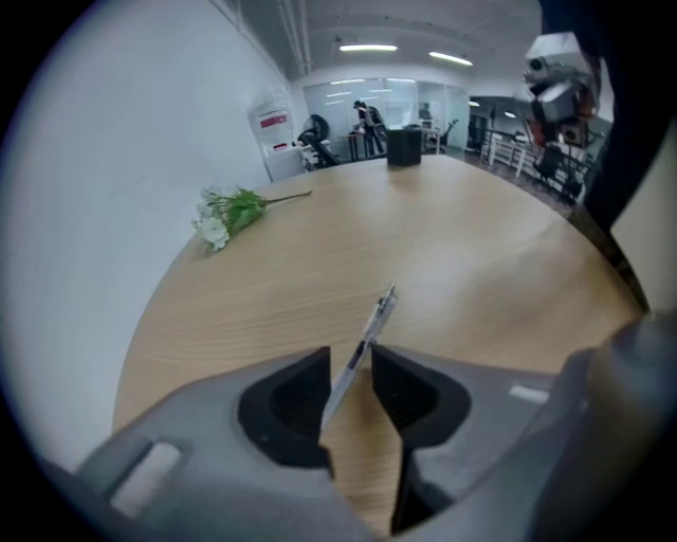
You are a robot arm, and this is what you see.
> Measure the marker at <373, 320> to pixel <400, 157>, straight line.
0.528 meters
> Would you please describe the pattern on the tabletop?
The tabletop has a light wood-grain pattern.
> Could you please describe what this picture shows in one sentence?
A gripper is positioned around a pen on a light wooden table, with white flowers and a dark box-like object further back and an indoor workspace in the background.
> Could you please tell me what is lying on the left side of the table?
White flowers with green leaves
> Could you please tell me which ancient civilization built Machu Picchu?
The Inca
